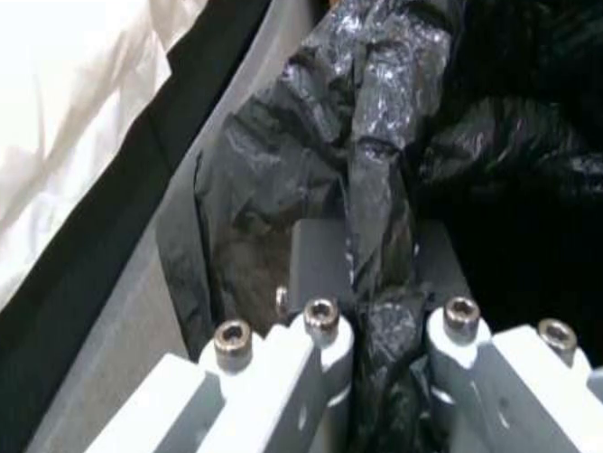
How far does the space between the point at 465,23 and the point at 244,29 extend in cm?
76.5

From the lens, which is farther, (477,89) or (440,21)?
(477,89)

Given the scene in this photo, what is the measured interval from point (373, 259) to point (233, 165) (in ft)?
0.205

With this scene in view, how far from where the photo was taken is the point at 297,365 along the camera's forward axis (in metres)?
0.082

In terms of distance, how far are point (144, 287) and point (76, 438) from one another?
0.464ft

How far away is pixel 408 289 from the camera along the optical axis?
101 millimetres

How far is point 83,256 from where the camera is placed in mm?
473

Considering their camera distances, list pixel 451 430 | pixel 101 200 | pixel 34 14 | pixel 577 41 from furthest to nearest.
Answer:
pixel 101 200 > pixel 34 14 > pixel 577 41 > pixel 451 430

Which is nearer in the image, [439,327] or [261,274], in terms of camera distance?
[439,327]

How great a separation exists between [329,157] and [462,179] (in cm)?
5.8

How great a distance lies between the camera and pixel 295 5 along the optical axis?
1.036 metres

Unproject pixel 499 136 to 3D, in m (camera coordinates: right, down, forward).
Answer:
(0.073, -0.025, 0.159)

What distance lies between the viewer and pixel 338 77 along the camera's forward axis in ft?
0.418

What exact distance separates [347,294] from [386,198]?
0.019 meters

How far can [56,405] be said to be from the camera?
43.6 centimetres

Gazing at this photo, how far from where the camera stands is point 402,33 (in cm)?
12.0

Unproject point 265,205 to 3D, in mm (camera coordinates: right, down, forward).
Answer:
(-11, -5, 142)

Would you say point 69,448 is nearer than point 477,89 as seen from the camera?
No

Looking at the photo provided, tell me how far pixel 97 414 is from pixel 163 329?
0.372 ft

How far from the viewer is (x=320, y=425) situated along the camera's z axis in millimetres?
95

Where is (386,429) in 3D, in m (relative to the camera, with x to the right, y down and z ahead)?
(0.018, 0.032, 0.094)

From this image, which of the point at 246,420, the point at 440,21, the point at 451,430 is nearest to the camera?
the point at 246,420

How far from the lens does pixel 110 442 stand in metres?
0.073
